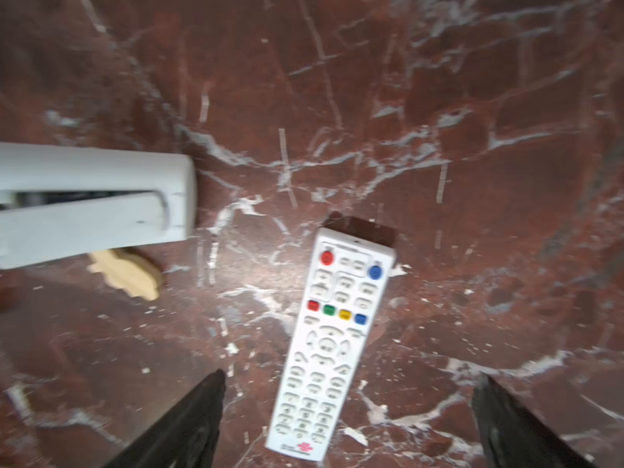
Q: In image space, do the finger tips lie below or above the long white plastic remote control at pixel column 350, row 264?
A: below
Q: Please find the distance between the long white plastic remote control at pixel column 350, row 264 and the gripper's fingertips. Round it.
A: 7 cm
